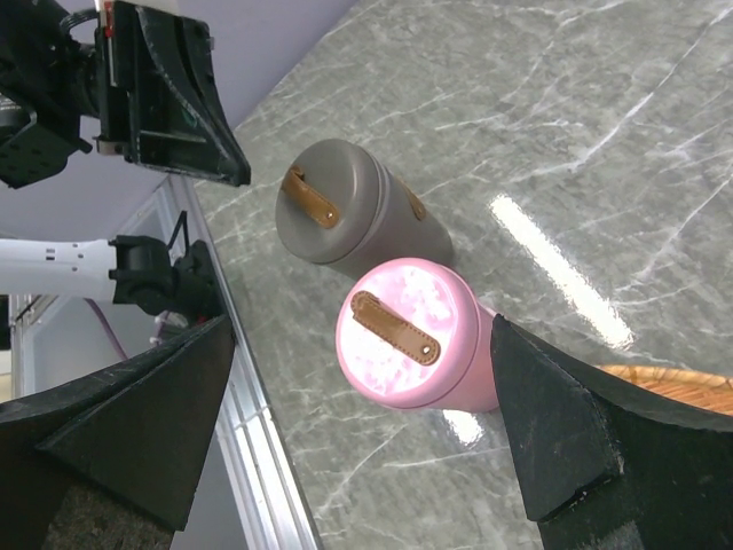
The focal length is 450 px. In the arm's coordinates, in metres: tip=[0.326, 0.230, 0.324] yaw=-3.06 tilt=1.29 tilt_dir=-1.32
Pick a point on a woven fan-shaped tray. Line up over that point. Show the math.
Woven fan-shaped tray: pixel (703, 390)
Going straight down, the gripper lands at: (546, 404)
Gap right in the picture ≈ 0.116 m
Gap up in the picture ≈ 0.003 m
Picture right, in the arm's axes = (cos(yaw), sin(yaw)) = (cos(-3.06), sin(-3.06)) = (-0.997, -0.082)
Picture up, in the arm's axes = (-sin(yaw), cos(yaw)) = (0.082, -0.997)
Move = gap right · picture right + gap up · picture up = 0.116 · (-0.997, -0.082) + 0.003 · (0.082, -0.997) = (-0.115, -0.013) m
Goal = tip + move = (0.326, 0.230) + (-0.115, -0.013) = (0.211, 0.217) m
Distance to move = √((-0.115)² + (-0.013)²) = 0.116 m
Lined up before the move (within 0.02 m)? 0.116 ≥ 0.02, so no
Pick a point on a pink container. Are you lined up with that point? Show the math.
Pink container: pixel (414, 327)
Going straight down, the gripper lands at: (546, 404)
Gap right in the picture ≈ -0.050 m
Gap up in the picture ≈ 0.040 m
Picture right, in the arm's axes = (cos(yaw), sin(yaw)) = (cos(-3.06), sin(-3.06)) = (-0.997, -0.082)
Picture up, in the arm's axes = (-sin(yaw), cos(yaw)) = (0.082, -0.997)
Move = gap right · picture right + gap up · picture up = -0.050 · (-0.997, -0.082) + 0.040 · (0.082, -0.997) = (0.053, -0.036) m
Goal = tip + move = (0.326, 0.230) + (0.053, -0.036) = (0.379, 0.194) m
Distance to move = √(0.053² + (-0.036)²) = 0.064 m
Lined up (within 0.02 m)? 0.064 ≥ 0.02, so no
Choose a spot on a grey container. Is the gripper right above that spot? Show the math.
Grey container: pixel (349, 218)
Going straight down, the gripper lands at: (546, 404)
Gap right in the picture ≈ -0.101 m
Gap up in the picture ≈ 0.134 m
Picture right, in the arm's axes = (cos(yaw), sin(yaw)) = (cos(-3.06), sin(-3.06)) = (-0.997, -0.082)
Picture up, in the arm's axes = (-sin(yaw), cos(yaw)) = (0.082, -0.997)
Move = gap right · picture right + gap up · picture up = -0.101 · (-0.997, -0.082) + 0.134 · (0.082, -0.997) = (0.112, -0.125) m
Goal = tip + move = (0.326, 0.230) + (0.112, -0.125) = (0.438, 0.105) m
Distance to move = √(0.112² + (-0.125)²) = 0.168 m
Lined up (within 0.02 m)? 0.168 ≥ 0.02, so no
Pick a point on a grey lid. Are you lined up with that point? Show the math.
Grey lid: pixel (337, 166)
Going straight down, the gripper lands at: (546, 404)
Gap right in the picture ≈ -0.110 m
Gap up in the picture ≈ 0.180 m
Picture right, in the arm's axes = (cos(yaw), sin(yaw)) = (cos(-3.06), sin(-3.06)) = (-0.997, -0.082)
Picture up, in the arm's axes = (-sin(yaw), cos(yaw)) = (0.082, -0.997)
Move = gap right · picture right + gap up · picture up = -0.110 · (-0.997, -0.082) + 0.180 · (0.082, -0.997) = (0.124, -0.170) m
Goal = tip + move = (0.326, 0.230) + (0.124, -0.170) = (0.450, 0.060) m
Distance to move = √(0.124² + (-0.170)²) = 0.210 m
Lined up (within 0.02 m)? 0.210 ≥ 0.02, so no
